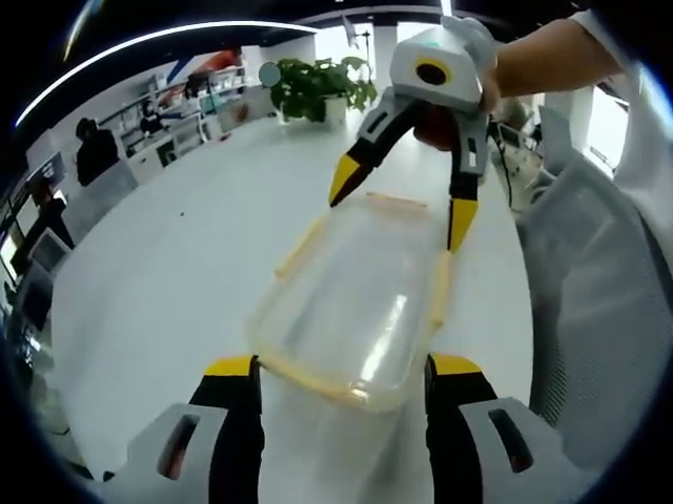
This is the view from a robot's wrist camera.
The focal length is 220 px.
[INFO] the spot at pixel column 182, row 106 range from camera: 2.515 m
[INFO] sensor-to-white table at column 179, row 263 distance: 0.269 m
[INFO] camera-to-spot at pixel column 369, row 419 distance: 0.136 m
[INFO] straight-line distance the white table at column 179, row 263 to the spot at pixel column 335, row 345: 0.265 m
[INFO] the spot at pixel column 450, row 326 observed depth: 0.189 m
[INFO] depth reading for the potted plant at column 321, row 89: 0.561 m
